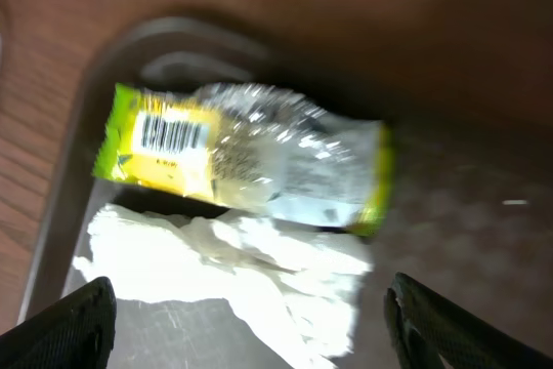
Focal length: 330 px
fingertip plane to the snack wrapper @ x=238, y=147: 0.061 m.
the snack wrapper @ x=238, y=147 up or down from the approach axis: Up.
